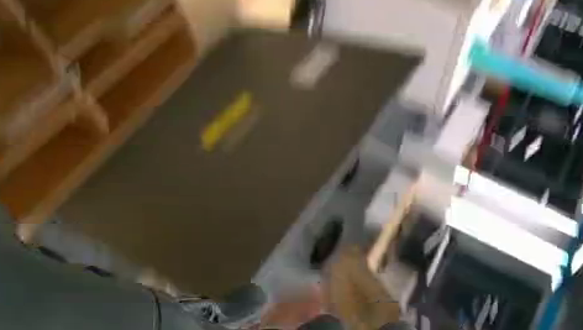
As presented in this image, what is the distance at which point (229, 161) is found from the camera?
0.500m

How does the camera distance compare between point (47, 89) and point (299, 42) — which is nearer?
point (47, 89)

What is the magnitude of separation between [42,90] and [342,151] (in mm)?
248

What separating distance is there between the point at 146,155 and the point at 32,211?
0.203 m

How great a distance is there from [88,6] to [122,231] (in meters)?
0.187

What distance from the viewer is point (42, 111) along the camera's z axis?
1.068 ft

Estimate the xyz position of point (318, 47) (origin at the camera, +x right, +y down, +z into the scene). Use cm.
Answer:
(3.1, -13.2, 60.9)

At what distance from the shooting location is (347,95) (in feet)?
1.756

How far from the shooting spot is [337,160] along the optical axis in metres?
0.472

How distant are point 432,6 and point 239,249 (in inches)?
18.96

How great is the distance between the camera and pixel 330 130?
0.503 metres

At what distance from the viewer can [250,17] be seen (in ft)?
2.291

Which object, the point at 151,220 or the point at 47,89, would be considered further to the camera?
the point at 151,220

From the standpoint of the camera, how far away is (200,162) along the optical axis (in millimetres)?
506

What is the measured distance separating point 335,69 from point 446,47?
0.900ft

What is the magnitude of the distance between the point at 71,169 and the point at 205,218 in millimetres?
133

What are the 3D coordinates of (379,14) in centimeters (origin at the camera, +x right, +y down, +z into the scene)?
(13.0, -22.0, 78.4)

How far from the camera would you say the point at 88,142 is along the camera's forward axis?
359 mm

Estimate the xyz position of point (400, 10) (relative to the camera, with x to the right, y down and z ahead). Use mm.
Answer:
(156, -219, 760)

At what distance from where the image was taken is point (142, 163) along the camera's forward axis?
52.1 cm
